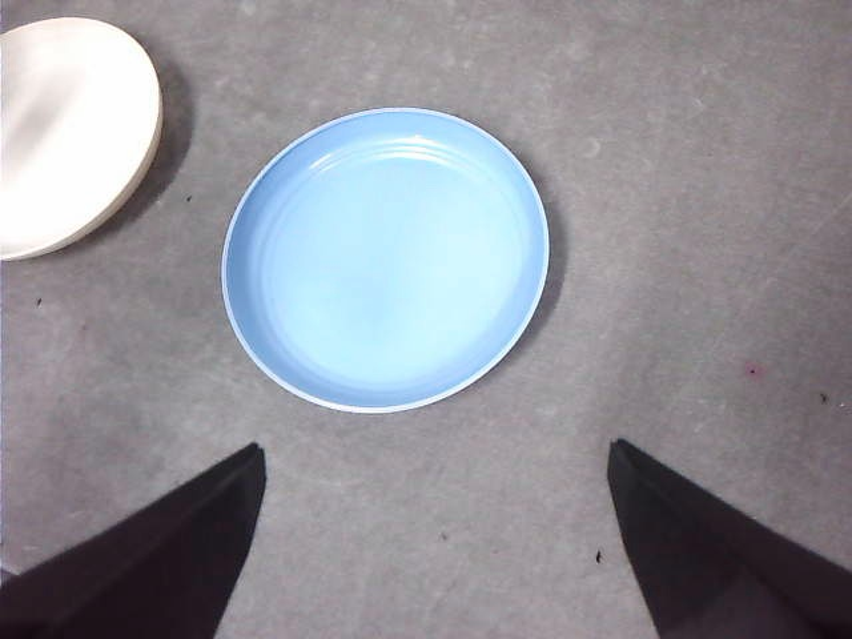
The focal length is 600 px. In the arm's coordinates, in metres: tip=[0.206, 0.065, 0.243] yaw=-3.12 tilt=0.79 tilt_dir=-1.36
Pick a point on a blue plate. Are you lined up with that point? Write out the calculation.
Blue plate: at (386, 256)
Spot straight below the gripper: (510, 531)
Offset right in the image: about -0.070 m
Offset up in the image: about 0.164 m
Image right, in the arm's axes = (cos(yaw), sin(yaw)) = (cos(-3.12), sin(-3.12)) = (-1.000, -0.022)
Image up, in the arm's axes = (-sin(yaw), cos(yaw)) = (0.022, -1.000)
Move = offset right * image right + offset up * image up = -0.070 * (-1.000, -0.022) + 0.164 * (0.022, -1.000) = (0.074, -0.162) m
Goal = tip + move = (0.206, 0.065) + (0.074, -0.162) = (0.280, -0.097) m
Length of the move = sqrt(0.074^2 + (-0.162)^2) = 0.178 m
Lined up (within 0.02 m)? 0.178 >= 0.02, so no
